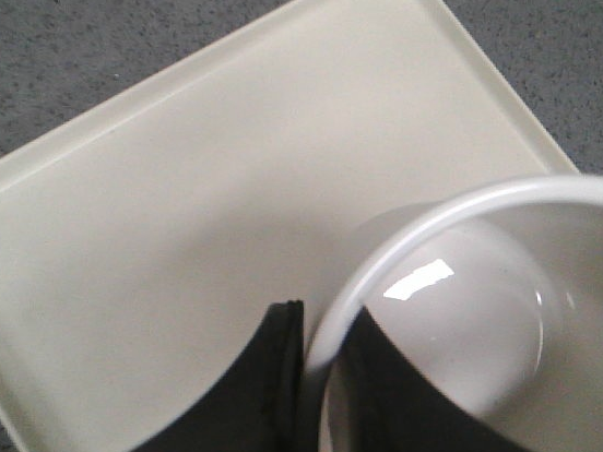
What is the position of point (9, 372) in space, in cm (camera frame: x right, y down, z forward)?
(-13.2, 6.6, 24.9)

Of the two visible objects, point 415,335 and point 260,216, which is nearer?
point 415,335

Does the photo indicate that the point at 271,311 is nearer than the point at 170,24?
Yes

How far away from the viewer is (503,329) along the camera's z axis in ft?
0.557

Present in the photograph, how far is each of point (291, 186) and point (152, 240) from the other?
0.253ft

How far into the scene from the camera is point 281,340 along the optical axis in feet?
0.325

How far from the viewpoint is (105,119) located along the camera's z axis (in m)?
0.277

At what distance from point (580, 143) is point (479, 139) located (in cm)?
6.8

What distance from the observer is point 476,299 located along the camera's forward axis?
0.549 feet

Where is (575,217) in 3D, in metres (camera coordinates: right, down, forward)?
(0.061, -0.002, 0.119)

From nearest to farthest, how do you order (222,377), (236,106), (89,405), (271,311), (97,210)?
(222,377), (271,311), (89,405), (97,210), (236,106)

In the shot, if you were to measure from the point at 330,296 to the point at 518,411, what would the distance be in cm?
10.6

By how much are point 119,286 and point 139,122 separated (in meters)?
0.086

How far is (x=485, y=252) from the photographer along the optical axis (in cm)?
16.4

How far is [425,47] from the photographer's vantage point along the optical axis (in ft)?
1.059

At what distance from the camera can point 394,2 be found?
325mm

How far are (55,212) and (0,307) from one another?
0.164 feet

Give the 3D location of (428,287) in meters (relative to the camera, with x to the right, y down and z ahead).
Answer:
(0.040, 0.019, 0.166)

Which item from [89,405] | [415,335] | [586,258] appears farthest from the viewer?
[89,405]

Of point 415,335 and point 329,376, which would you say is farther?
point 415,335

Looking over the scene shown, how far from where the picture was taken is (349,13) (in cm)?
32.0

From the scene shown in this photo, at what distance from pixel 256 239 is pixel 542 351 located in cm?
15.3

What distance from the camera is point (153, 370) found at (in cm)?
25.9
